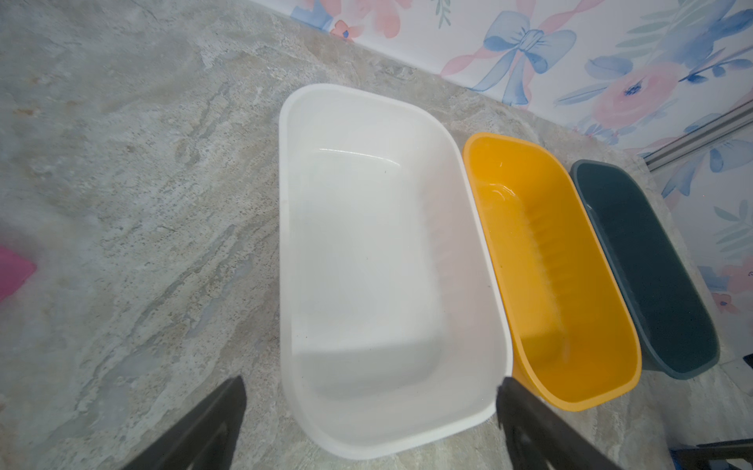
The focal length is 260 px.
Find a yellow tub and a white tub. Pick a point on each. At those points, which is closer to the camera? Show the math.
Yellow tub: at (576, 346), depth: about 28.9 cm
White tub: at (395, 349), depth: about 22.5 cm
Comparison: 22.5 < 28.9
Closer: white tub
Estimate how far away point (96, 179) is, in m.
0.190
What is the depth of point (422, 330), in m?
0.240
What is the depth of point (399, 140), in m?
0.273
